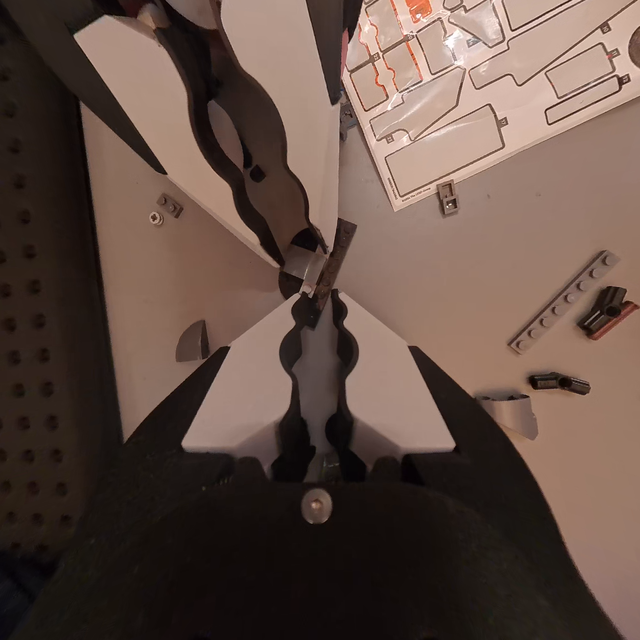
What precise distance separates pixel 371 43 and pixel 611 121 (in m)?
0.127

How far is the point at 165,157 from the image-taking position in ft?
0.340

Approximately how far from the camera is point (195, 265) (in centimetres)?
17.3

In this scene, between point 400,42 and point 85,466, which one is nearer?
point 400,42

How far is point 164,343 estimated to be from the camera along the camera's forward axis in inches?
7.04

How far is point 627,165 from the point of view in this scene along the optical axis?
13.2 cm

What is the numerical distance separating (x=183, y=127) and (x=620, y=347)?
22.2 centimetres

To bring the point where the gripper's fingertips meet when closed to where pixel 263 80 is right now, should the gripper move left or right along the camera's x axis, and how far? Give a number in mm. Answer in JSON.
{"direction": "left", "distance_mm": 19}

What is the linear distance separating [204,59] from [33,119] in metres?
0.145

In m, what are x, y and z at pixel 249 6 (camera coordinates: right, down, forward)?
(-0.020, -0.088, 0.075)

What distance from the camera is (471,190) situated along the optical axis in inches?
5.68

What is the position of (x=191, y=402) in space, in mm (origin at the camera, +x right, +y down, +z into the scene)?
(-35, 23, 74)

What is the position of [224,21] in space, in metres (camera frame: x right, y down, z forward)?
(-0.028, -0.086, 0.078)

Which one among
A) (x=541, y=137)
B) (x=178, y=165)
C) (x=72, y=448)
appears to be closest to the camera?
(x=178, y=165)

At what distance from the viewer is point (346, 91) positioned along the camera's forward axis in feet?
0.493

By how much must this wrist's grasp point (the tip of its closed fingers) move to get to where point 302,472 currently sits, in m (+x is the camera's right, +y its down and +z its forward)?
(-0.011, 0.110, 0.014)

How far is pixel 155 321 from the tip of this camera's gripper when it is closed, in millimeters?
114

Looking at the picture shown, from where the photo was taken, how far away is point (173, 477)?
5.7 cm

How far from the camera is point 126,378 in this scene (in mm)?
185

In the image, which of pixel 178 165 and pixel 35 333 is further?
pixel 35 333

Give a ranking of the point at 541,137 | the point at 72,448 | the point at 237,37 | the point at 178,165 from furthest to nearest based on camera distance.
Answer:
the point at 72,448 > the point at 541,137 > the point at 178,165 > the point at 237,37

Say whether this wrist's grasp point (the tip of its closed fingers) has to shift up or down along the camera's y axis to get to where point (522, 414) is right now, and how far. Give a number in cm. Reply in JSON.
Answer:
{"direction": "down", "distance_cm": 6.3}

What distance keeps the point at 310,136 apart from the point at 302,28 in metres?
0.027

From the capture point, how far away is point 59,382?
168mm

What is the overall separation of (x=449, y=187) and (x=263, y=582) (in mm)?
171

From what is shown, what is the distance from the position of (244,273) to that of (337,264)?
2.31 inches

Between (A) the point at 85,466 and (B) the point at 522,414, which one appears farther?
(A) the point at 85,466
